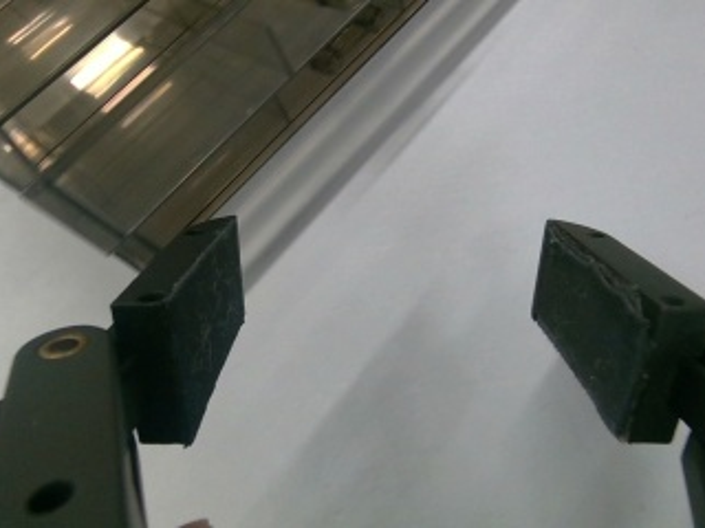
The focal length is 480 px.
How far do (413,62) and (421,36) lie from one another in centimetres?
1.6

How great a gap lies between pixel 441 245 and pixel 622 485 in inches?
3.19

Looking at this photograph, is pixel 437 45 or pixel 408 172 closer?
pixel 408 172

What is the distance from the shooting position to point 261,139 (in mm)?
188

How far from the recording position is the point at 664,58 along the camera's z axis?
0.533 feet

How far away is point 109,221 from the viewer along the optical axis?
0.156 meters

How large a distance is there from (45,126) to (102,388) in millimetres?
102

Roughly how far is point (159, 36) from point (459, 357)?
12.9cm

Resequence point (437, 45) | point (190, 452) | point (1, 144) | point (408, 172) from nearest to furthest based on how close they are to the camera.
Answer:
point (1, 144)
point (190, 452)
point (408, 172)
point (437, 45)

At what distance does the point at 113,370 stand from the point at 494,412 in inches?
3.80

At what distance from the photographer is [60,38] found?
0.125m

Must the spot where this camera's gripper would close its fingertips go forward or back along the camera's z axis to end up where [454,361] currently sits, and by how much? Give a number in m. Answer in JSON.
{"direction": "forward", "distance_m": 0.029}

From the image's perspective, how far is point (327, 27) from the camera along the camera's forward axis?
17.9 centimetres

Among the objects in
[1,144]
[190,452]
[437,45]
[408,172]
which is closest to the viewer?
[1,144]

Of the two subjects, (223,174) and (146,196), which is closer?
(146,196)

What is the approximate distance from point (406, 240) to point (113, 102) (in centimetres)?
9.9

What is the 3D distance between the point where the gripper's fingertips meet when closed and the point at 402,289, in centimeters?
4.7

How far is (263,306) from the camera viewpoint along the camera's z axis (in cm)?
16.5

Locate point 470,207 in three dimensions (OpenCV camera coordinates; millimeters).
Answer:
(39, -19, 158)

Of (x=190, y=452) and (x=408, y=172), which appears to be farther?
(x=408, y=172)

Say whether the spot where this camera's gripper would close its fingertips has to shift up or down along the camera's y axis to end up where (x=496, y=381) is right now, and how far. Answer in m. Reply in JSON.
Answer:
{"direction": "down", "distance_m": 0.037}

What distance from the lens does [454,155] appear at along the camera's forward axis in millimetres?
170

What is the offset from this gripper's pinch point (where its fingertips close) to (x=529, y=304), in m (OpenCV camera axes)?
(0.045, 0.016, 0.030)

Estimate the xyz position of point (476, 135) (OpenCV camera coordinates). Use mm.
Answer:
(45, -46, 171)

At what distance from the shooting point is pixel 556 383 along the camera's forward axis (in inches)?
4.97

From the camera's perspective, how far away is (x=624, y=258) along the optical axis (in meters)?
0.086

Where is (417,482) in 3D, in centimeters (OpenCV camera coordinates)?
(1.7, 5.8, 12.5)
